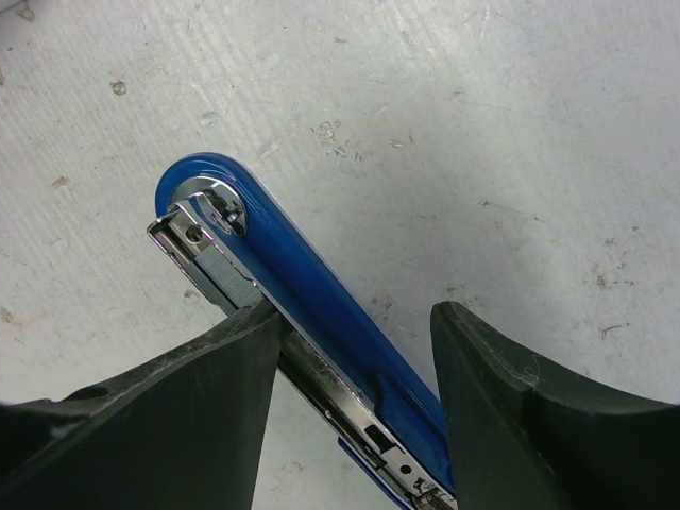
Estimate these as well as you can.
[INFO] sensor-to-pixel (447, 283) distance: 6.5in
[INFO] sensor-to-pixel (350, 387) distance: 6.0in
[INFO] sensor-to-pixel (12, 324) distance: 7.7in
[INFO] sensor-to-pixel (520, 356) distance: 3.7in
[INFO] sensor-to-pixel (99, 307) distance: 7.4in
